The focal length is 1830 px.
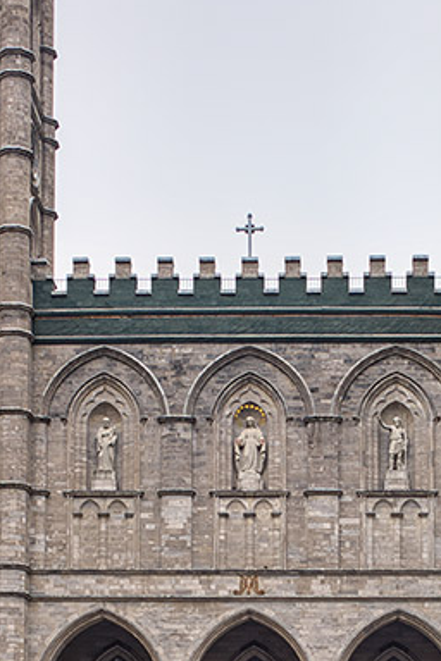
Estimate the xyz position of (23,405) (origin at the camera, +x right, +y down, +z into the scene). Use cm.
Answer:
(-555, 211, 5177)

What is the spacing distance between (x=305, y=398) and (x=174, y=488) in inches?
179

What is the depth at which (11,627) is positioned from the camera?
50069 mm

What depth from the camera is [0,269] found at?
174 ft

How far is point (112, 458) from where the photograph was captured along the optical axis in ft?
172

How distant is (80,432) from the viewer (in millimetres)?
52584

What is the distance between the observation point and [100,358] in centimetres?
5313

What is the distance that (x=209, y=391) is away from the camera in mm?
52831

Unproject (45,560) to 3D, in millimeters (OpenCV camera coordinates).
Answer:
(-4927, 6474, 51523)

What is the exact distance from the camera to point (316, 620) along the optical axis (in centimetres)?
5056

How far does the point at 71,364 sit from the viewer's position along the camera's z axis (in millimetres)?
52864

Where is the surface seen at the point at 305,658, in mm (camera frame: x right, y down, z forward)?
(2351, 9062, 50225)

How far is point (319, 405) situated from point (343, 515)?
324cm

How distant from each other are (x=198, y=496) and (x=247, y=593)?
10.2 ft

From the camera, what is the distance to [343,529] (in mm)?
51307

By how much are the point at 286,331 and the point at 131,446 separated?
221 inches

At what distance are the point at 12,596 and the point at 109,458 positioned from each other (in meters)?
4.89

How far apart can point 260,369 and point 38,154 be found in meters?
12.2
